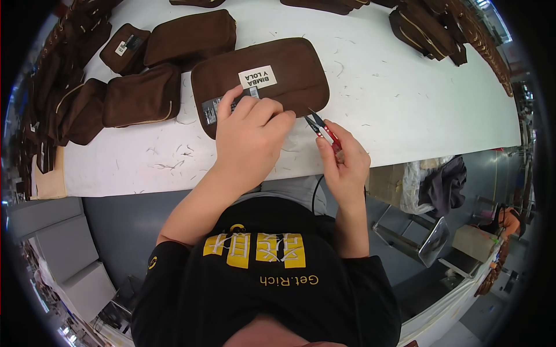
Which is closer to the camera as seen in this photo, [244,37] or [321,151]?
[321,151]

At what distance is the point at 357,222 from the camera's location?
0.956 ft

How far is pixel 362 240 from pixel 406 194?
31.2 centimetres

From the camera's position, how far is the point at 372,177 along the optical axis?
0.747 metres

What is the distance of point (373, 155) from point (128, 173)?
556mm

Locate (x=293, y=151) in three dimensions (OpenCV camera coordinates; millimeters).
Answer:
(34, -39, 330)

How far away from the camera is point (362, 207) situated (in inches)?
11.22

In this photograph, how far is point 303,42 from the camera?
0.719 ft

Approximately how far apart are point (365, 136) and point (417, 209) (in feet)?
1.273

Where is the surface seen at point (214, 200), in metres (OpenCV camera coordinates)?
(-0.085, 0.039, 0.236)

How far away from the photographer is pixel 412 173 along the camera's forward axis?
1.508ft

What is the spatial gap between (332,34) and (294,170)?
0.339 m

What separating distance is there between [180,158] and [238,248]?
8.12 inches

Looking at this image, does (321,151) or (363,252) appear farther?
(363,252)

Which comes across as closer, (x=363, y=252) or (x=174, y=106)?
(x=174, y=106)

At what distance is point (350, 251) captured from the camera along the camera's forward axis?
0.309 meters

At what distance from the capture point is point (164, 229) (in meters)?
0.281

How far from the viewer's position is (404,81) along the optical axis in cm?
32.7

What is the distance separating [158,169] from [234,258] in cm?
24.2

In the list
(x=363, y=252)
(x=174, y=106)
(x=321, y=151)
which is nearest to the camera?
(x=321, y=151)

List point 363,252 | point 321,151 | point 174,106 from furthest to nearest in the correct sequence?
point 363,252, point 174,106, point 321,151

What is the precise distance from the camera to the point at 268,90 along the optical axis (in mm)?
236

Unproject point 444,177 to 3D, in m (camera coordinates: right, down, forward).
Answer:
(0.681, 0.021, 0.473)
